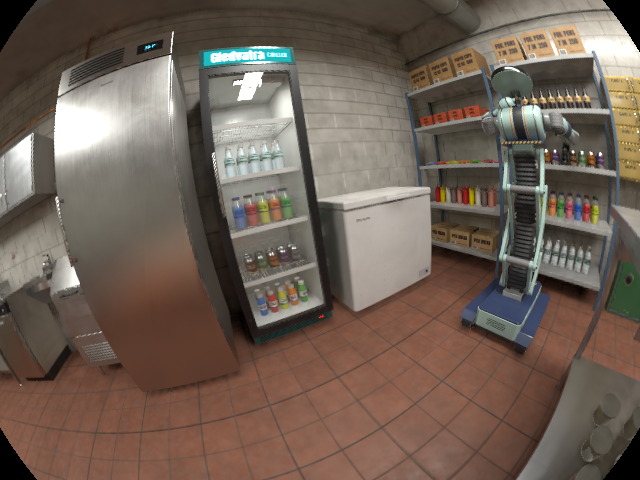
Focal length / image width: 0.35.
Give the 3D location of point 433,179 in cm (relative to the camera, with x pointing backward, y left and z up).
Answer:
(-254.0, -145.3, 77.5)

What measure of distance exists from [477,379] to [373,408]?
56.3 cm

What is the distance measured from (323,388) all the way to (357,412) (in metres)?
0.239

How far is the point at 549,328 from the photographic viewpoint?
836 millimetres

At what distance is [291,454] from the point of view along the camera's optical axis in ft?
2.060

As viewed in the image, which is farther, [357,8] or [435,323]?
[357,8]

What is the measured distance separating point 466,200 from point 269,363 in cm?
227.8

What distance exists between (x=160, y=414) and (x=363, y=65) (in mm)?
3480

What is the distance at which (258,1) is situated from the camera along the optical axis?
4.006ft

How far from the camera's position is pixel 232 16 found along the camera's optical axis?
1258 mm

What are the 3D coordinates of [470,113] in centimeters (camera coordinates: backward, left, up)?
(-147.5, -136.4, 114.6)

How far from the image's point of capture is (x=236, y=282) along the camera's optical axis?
3.976 feet

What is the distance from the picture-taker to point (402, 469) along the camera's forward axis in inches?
19.09

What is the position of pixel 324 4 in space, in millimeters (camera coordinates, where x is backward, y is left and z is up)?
(-1415, -48, 2486)

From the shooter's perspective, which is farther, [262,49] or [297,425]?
[262,49]

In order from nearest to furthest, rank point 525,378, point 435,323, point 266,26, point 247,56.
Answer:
point 525,378 → point 247,56 → point 435,323 → point 266,26

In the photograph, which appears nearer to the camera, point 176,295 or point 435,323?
point 176,295

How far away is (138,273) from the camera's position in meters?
0.806

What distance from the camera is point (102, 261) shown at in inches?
27.77

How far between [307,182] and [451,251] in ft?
6.829

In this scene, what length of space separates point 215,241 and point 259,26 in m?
2.117

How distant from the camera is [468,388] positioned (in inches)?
29.94

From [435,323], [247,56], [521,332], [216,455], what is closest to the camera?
[216,455]
